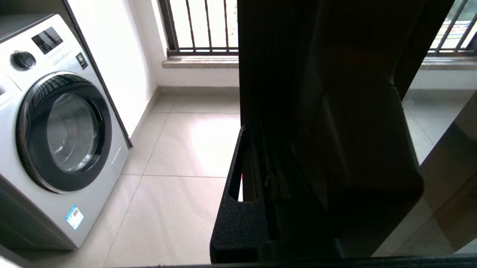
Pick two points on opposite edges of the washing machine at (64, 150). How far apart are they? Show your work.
Real size ≈ 96.1 cm
Edge pixels: (64, 22), (64, 249)
Apparent size = 249 - 22 = 227 px
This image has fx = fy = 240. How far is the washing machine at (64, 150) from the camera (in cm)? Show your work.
Distance from the camera = focal length × real size / apparent size = 240 × 96.1 / 227 = 101.6 cm
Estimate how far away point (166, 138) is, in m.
1.643
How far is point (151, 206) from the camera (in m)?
1.281
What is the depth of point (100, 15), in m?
1.192
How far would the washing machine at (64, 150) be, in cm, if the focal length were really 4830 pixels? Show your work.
Distance from the camera = focal length × real size / apparent size = 4830 × 96.1 / 227 = 2044.8 cm
